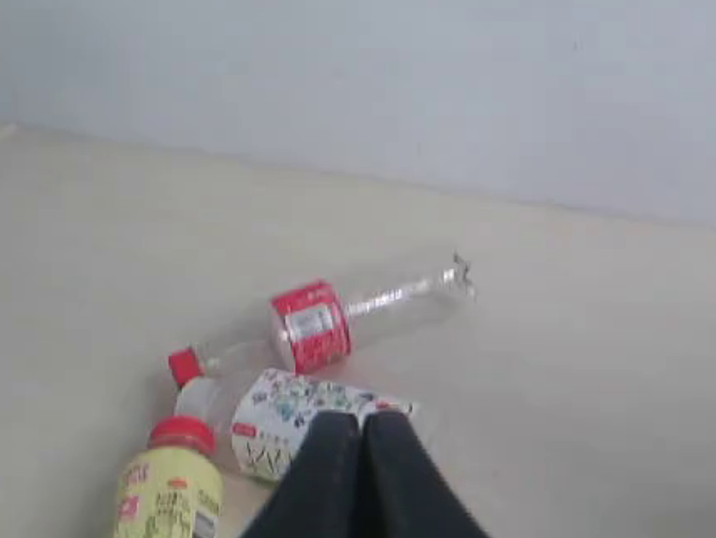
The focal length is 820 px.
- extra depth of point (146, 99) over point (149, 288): 22 centimeters
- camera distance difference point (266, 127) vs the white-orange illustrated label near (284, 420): 41 centimeters
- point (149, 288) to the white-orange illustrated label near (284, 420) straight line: 30 centimeters
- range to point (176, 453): 50 centimeters
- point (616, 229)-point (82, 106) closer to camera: Point (616, 229)
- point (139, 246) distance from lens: 82 centimeters
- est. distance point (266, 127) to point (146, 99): 17 centimeters
